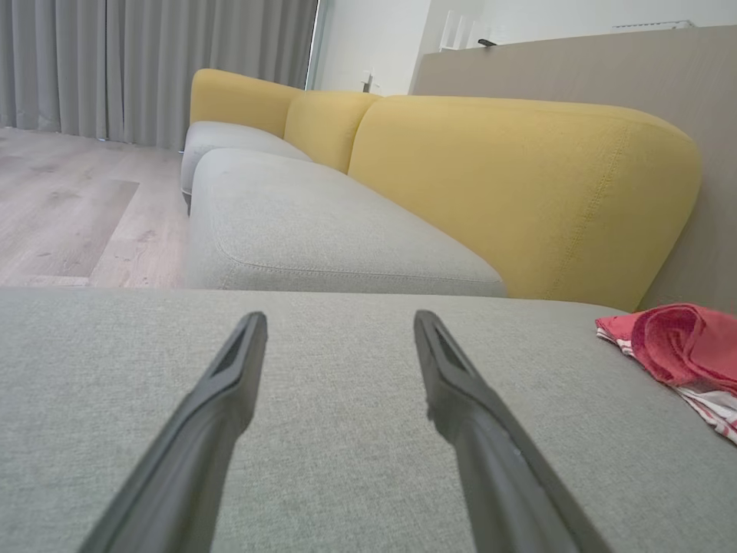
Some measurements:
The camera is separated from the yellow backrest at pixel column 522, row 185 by 79.7cm.
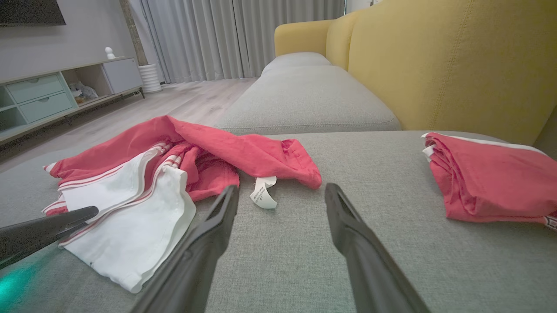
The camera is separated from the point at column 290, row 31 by 240.1cm.
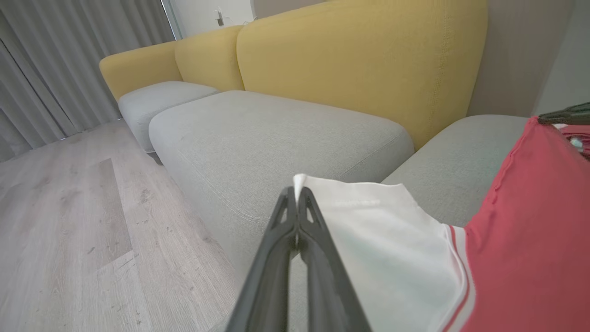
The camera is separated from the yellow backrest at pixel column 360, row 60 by 71.9cm.
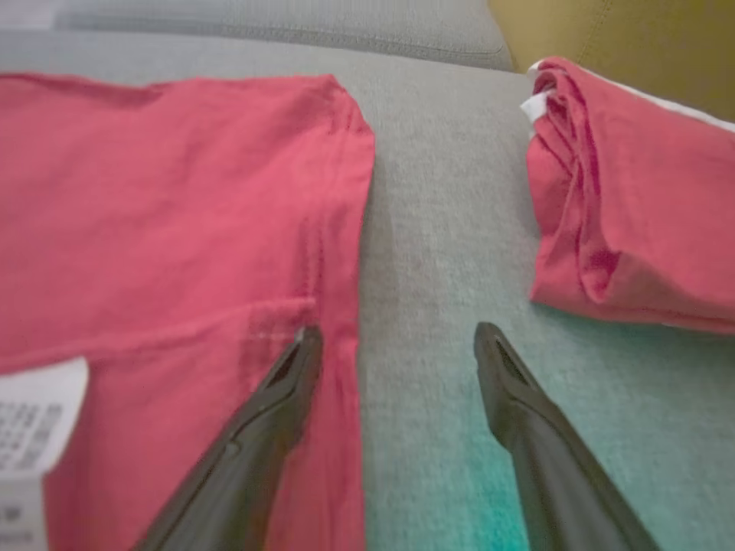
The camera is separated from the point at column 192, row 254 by 12.1cm.
